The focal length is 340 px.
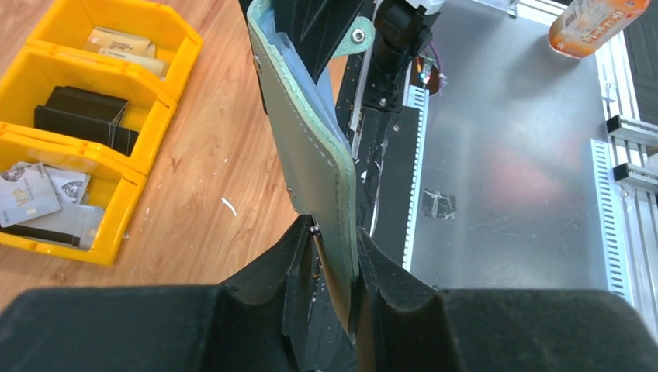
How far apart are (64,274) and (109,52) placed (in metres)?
0.323

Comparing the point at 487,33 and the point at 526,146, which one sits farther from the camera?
the point at 487,33

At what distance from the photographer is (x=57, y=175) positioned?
42.1cm

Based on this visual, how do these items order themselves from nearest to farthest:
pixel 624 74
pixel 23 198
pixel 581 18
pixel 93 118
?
pixel 23 198 < pixel 93 118 < pixel 581 18 < pixel 624 74

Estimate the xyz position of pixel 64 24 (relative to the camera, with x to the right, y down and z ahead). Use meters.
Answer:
(-0.377, -0.230, 0.461)

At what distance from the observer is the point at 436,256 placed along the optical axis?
1.641 feet

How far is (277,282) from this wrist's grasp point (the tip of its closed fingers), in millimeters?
67

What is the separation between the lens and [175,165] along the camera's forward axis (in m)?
0.477

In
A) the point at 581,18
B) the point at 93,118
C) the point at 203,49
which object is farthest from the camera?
the point at 581,18

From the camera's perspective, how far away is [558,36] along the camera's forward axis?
27.40 inches

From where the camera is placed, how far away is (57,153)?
384mm

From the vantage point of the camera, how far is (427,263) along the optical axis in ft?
1.618

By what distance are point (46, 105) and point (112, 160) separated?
0.477 feet

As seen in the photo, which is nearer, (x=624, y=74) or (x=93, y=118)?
(x=93, y=118)

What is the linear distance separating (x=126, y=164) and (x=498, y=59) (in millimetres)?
692

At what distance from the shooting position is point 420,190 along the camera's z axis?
1.756 feet

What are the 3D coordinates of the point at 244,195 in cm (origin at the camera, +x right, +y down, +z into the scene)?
(-13.0, 0.9, 48.0)

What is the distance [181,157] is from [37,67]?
0.206 metres

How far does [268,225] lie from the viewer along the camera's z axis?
0.472 meters

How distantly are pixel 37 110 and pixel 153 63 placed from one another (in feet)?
0.520

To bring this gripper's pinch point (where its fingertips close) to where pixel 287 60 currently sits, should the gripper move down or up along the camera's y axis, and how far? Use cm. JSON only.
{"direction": "up", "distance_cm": 6.4}

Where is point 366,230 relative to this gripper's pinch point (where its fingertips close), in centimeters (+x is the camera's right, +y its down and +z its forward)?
(4.7, 4.2, 34.7)

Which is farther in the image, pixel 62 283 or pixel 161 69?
pixel 161 69

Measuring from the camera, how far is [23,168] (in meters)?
0.413

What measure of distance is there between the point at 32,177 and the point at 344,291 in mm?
481

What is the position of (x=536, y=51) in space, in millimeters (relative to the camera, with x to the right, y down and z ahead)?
(432, -296, 710)

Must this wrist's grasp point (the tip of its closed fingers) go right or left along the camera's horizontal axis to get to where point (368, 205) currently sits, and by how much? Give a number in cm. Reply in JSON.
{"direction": "right", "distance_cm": 5.1}
